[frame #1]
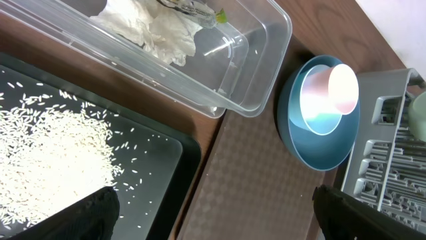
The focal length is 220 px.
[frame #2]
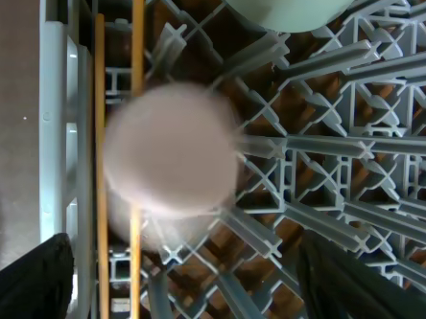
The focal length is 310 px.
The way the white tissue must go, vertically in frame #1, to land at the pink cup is down.
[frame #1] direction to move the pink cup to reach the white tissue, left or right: left
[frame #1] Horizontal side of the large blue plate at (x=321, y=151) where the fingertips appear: left
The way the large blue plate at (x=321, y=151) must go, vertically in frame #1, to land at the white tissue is up.
